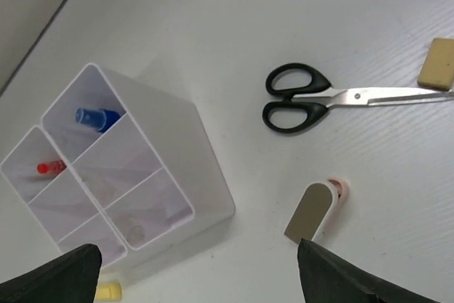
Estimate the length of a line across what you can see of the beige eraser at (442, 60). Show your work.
Actual size ≈ 3.5 cm
Opposite edges: (433, 87), (451, 39)
Apparent size = √((451 - 433)² + (87 - 39)²) = 51 px
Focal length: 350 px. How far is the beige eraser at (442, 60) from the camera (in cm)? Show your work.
Distance from the camera = focal length · actual size / apparent size = 350 · 3.5 / 51 = 24.0 cm
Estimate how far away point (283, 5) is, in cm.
33.4
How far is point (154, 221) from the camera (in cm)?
39.6
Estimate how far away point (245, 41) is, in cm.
35.9
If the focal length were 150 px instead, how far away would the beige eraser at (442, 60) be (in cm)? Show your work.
Distance from the camera = focal length · actual size / apparent size = 150 · 3.5 / 51 = 10.3 cm
